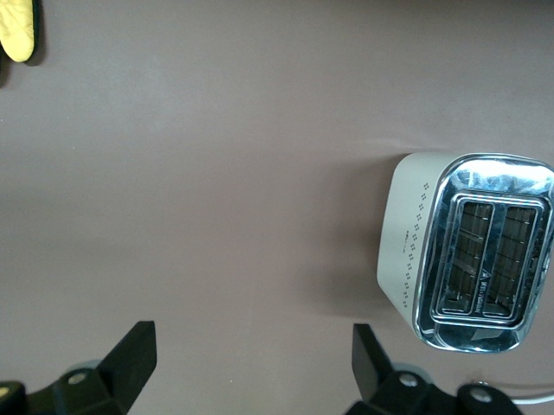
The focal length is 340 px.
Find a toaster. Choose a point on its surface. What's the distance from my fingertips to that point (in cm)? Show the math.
Where the fingertips would meet: pixel (257, 330), depth ~ 16.4 cm
Toaster: pixel (411, 243), depth ~ 43.4 cm
Ahead = object depth - fingertip depth = 43.4 - 16.4 = 27.0 cm
Right of the fingertips ~ 18.3 cm
Down from the fingertips ~ -1.5 cm
Straight-line distance = sqrt(ahead**2 + right**2 + down**2) = sqrt(27.0**2 + 18.3**2 + (-1.5)**2) = 32.7 cm
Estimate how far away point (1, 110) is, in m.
0.528
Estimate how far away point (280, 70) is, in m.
0.523
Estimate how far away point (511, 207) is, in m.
0.388
